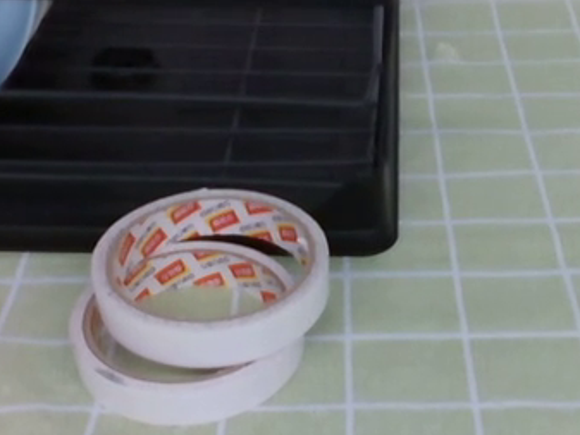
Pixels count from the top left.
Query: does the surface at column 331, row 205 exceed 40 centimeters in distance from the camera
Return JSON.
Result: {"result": true}
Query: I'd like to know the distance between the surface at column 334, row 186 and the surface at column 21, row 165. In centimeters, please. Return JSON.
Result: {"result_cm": 14.1}
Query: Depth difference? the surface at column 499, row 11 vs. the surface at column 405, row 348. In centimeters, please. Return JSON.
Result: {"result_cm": 24.3}
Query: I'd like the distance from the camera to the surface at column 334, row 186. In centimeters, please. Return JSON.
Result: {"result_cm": 47.1}
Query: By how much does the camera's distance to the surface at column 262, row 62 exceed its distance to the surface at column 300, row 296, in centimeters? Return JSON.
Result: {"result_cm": 18.0}
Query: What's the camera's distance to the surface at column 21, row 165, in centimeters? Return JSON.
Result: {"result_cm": 48.4}
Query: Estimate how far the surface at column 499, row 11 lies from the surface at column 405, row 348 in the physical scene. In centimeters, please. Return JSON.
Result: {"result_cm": 31.7}
